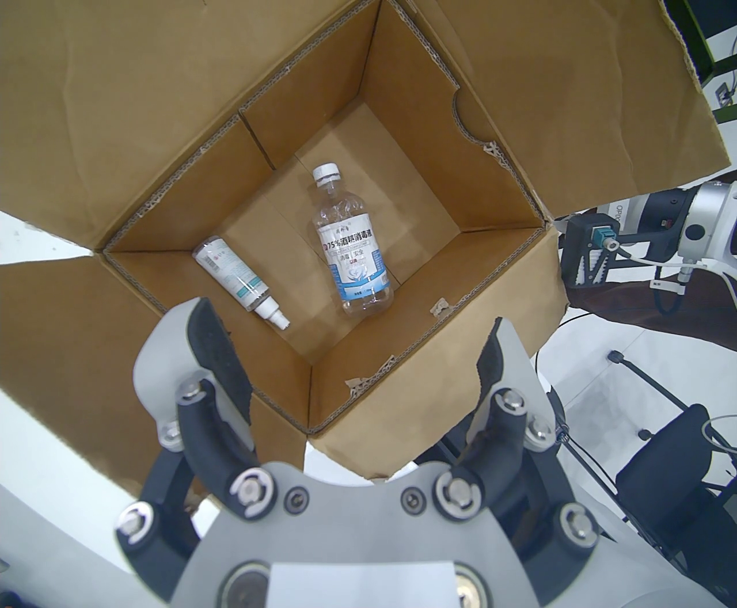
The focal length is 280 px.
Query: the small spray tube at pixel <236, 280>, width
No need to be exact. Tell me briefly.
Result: Measured across, the small spray tube at pixel <236, 280> comes to 0.04 metres.
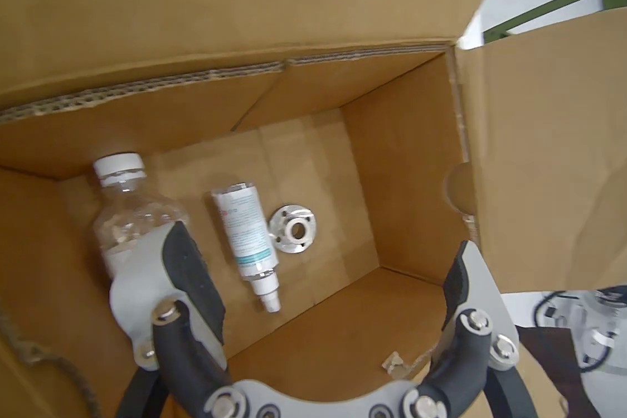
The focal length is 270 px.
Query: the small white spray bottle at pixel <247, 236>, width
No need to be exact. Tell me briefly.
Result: Measured across, the small white spray bottle at pixel <247, 236> comes to 0.04 metres.
